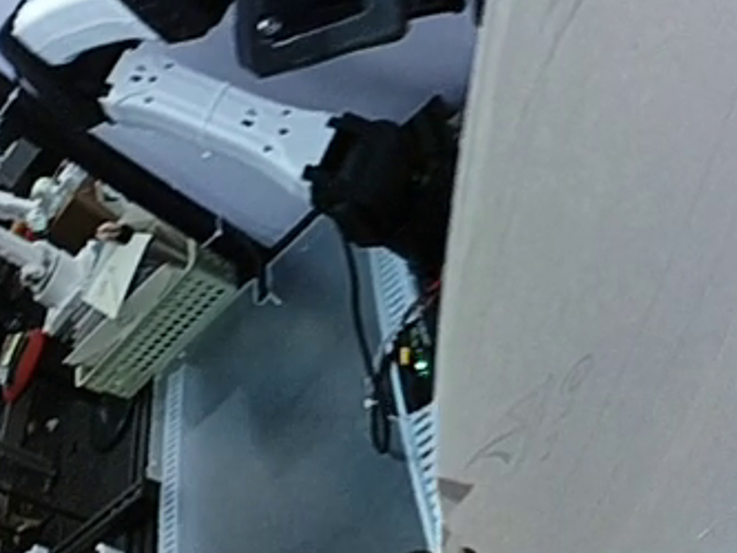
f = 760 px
The distance from the camera to point (x=105, y=366) is 0.972 m.
The distance from the camera to point (x=96, y=401) is 3.271 m.
The estimated depth of point (x=167, y=3) from the camera is 0.375 m.
